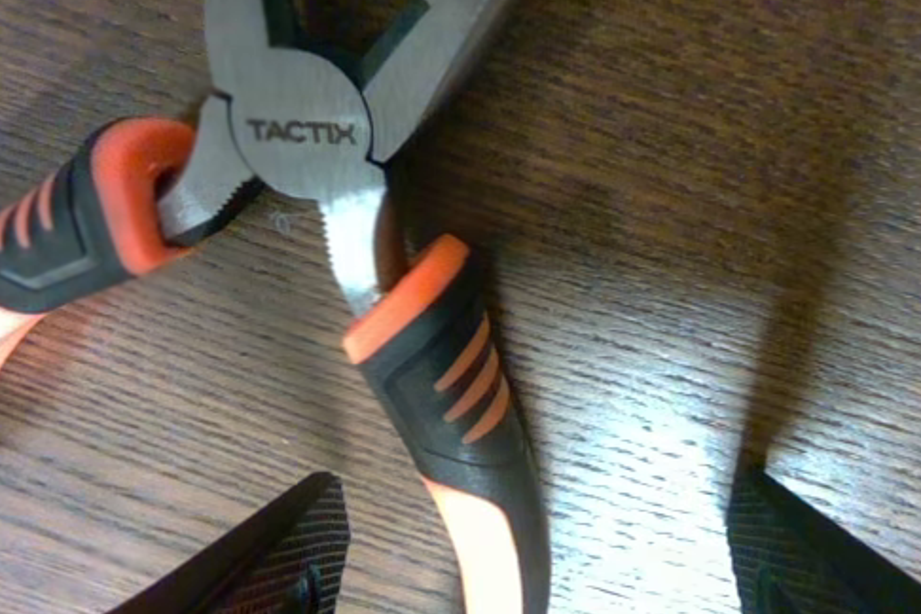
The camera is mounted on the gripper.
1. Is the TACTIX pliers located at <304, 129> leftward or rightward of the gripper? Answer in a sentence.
Relative to the end effector, the TACTIX pliers located at <304, 129> falls on the left.
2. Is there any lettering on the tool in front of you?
Yes, there is.
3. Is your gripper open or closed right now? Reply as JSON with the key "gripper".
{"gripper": "open"}
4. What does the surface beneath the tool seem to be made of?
It seems to be made of dark brown wood, or something with a wood-grain finish.
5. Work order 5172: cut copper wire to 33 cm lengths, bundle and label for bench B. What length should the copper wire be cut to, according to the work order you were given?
33 cm
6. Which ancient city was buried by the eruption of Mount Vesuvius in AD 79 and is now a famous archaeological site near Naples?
Pompeii
